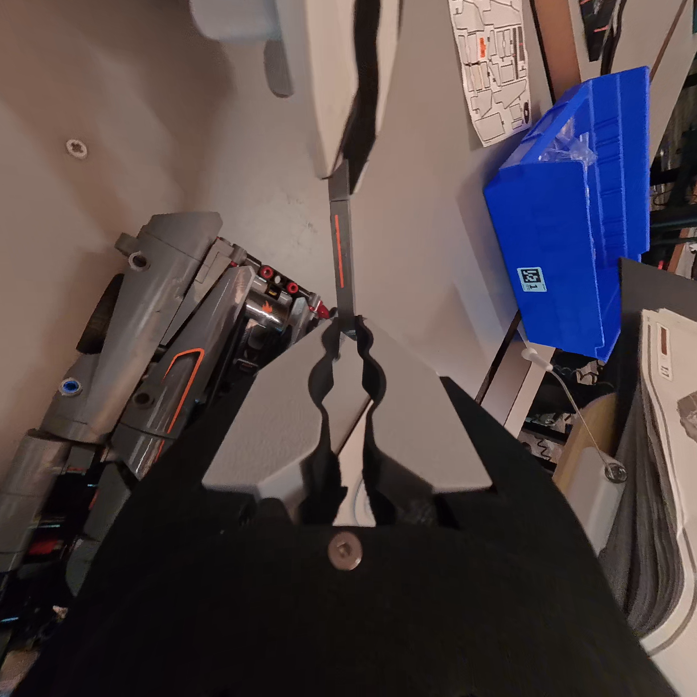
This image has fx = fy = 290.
Prompt: Using depth, how far is the surface at 434,123 from the surface at 465,280 (centimeters)? Roughly is fine.
Response: They're about 17 cm apart.

Prompt: In this image, is the surface at 657,41 over 30 cm away from the camera?
Response: yes

Prompt: closer one? the surface at 670,212 / the surface at 434,123
Response: Pretty sure it's the surface at 434,123.

